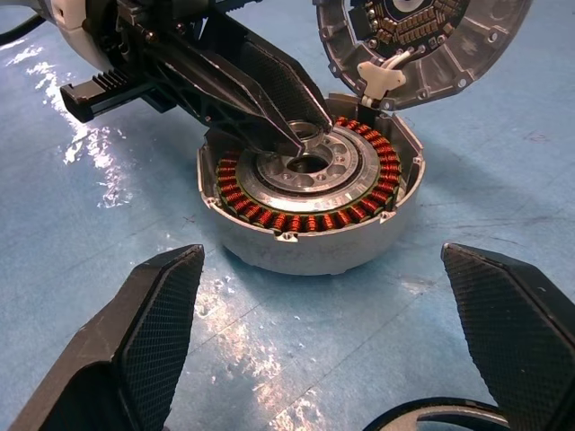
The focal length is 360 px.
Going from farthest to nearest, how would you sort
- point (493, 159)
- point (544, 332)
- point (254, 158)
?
point (493, 159), point (254, 158), point (544, 332)

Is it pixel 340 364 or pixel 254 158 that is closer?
pixel 340 364

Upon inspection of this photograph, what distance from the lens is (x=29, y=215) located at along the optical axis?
0.186m

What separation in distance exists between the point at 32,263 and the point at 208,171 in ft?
0.317

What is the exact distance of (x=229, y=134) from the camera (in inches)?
5.89

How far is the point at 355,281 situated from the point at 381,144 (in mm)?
63

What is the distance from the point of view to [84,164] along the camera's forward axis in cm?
21.1

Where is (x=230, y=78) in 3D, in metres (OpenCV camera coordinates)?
(-0.020, -0.052, 0.133)

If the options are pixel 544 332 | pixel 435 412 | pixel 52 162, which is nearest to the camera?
pixel 544 332

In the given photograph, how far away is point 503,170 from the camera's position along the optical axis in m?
0.180

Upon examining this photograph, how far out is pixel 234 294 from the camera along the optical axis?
14.6cm

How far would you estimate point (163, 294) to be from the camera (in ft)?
0.244

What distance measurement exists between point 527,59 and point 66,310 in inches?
12.65

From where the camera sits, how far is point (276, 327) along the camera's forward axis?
0.446ft

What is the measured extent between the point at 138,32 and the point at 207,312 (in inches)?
4.58

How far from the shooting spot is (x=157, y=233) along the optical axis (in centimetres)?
17.1

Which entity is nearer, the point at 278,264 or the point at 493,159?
the point at 278,264

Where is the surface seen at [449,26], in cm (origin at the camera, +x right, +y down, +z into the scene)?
(6.4, -7.3, 13.6)

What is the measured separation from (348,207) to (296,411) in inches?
2.90

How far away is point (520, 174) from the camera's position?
0.177 metres

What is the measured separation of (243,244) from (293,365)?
4.7 centimetres

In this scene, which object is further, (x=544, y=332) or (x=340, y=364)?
(x=340, y=364)

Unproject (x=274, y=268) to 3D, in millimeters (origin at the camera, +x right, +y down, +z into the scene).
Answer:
(-3, 20, 136)
